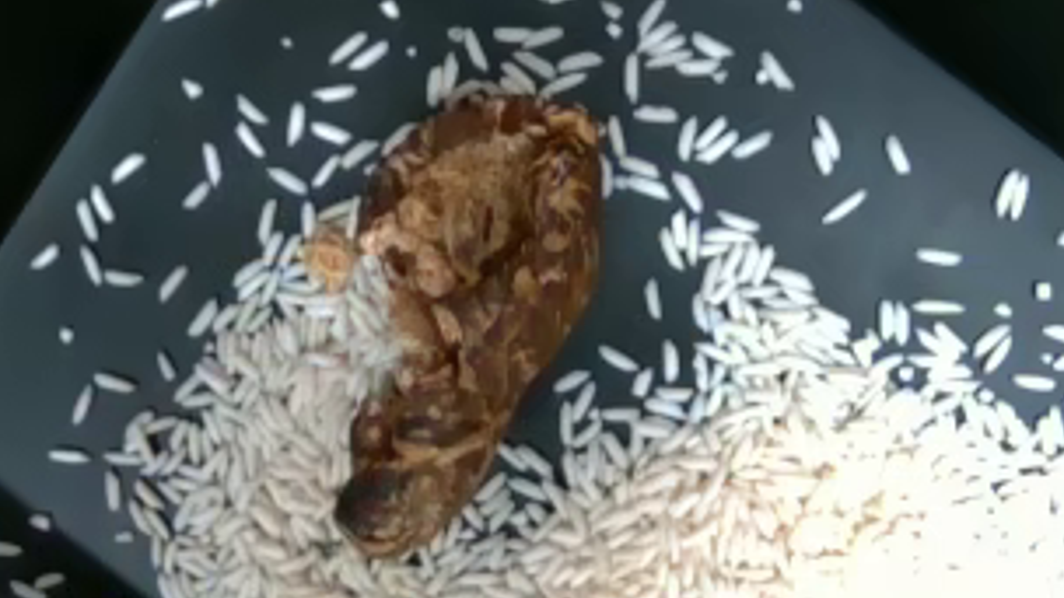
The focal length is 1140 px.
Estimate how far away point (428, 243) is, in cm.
15.6
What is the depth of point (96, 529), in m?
0.194
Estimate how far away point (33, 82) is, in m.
0.166
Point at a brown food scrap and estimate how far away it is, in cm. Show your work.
Location: (481, 232)
Opposite edges: (456, 512), (493, 98)
Apparent size = √((493 - 456)² + (512 - 98)²) = 416 px
True size ≈ 5.8 cm
Depth = focal length × true size / apparent size = 1140 × 5.8 / 416 = 15.9 cm
